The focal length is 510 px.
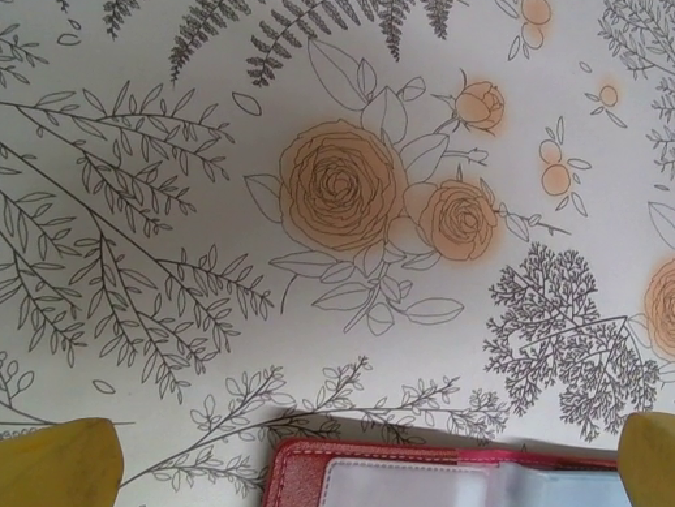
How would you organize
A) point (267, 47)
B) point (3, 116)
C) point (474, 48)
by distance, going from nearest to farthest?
point (3, 116) → point (267, 47) → point (474, 48)

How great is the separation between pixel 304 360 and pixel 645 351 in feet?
0.44

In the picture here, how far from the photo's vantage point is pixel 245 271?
0.470ft

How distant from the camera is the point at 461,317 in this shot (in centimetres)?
16.4

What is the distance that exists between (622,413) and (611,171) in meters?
0.09

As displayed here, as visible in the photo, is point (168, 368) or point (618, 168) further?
point (618, 168)

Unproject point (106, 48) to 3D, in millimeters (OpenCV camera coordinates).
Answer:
(-60, -53, 134)

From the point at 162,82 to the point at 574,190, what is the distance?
0.14 meters

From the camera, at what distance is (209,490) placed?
0.454 feet

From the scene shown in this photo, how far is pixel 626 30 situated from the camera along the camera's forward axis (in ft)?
0.62

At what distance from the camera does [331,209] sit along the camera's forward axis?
0.15 metres

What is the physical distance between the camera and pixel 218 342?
140 millimetres

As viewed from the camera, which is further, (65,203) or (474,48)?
(474,48)

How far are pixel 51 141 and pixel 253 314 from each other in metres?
0.07

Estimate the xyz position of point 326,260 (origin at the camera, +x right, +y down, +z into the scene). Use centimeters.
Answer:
(-0.3, 0.2, 15.0)

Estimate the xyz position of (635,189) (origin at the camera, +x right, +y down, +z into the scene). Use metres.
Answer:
(0.115, -0.025, 0.189)

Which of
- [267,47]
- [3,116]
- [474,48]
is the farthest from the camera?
[474,48]

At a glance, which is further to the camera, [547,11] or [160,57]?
[547,11]

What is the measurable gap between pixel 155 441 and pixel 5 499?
0.07 meters

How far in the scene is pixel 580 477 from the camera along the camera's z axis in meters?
0.17

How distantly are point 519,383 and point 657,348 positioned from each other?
6.6 centimetres

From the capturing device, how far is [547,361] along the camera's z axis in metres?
0.17

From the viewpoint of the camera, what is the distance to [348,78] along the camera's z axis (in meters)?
0.15
